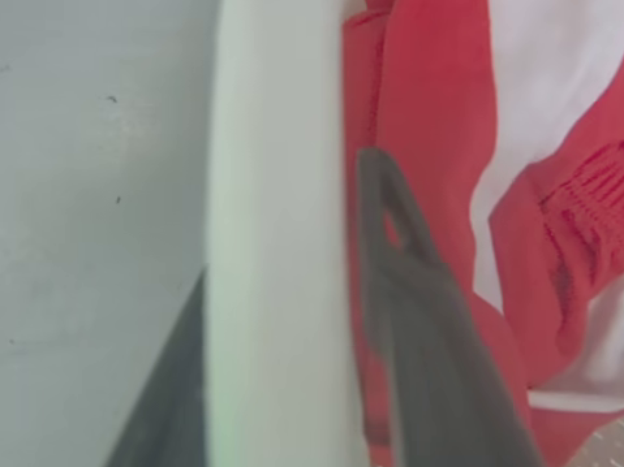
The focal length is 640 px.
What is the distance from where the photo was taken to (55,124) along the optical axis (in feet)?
0.736

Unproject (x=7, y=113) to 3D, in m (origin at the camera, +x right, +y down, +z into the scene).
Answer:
(-0.106, -0.042, 0.222)

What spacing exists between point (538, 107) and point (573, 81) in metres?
0.012

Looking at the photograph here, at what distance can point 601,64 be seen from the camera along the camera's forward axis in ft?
0.529

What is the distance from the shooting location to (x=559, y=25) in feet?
0.514

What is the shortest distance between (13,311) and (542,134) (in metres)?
0.185

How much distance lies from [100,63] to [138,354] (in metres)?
0.103

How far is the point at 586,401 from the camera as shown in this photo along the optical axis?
0.194 meters

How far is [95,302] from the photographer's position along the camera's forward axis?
233mm

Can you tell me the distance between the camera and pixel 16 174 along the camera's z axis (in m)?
0.226

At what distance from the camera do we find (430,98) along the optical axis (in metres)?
0.158

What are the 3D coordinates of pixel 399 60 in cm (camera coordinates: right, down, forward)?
(2.3, -4.5, 16.1)

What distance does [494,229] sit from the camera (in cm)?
18.4

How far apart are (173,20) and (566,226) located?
14.7 cm

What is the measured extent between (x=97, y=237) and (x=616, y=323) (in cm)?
17.3

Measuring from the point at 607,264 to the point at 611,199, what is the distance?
0.020 meters

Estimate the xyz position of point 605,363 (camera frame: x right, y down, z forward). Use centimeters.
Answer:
(8.9, 4.0, 19.8)

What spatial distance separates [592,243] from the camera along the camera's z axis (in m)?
0.191
